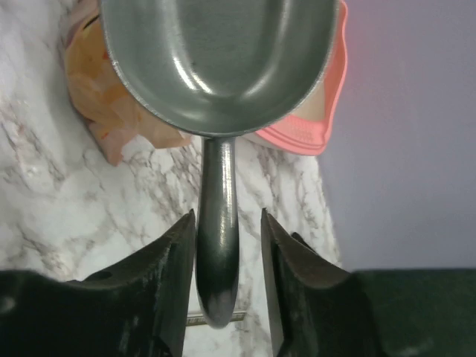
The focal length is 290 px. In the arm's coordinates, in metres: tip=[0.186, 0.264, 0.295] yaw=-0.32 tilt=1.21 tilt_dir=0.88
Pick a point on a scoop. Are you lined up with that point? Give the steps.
Scoop: pixel (220, 68)
Spot straight below the gripper: (71, 229)
Error right in the image ~ -0.028 m, ignoring height (the point only appears right of the landing spot because of the viewpoint)
Error up in the image ~ 0.061 m
Image right, in the arm's axes = (cos(yaw), sin(yaw)) = (cos(-0.32), sin(-0.32)) = (0.949, -0.315)
Image up, in the arm's axes = (-sin(yaw), cos(yaw)) = (0.315, 0.949)
Move = error right * image right + error up * image up = -0.028 * (0.949, -0.315) + 0.061 * (0.315, 0.949) = (-0.007, 0.067) m
Goal = tip + move = (0.186, 0.264) + (-0.007, 0.067) = (0.179, 0.331) m
Length of the move = sqrt((-0.007)**2 + 0.067**2) = 0.067 m
Lined up (within 0.02 m)? 0.067 >= 0.02, so no
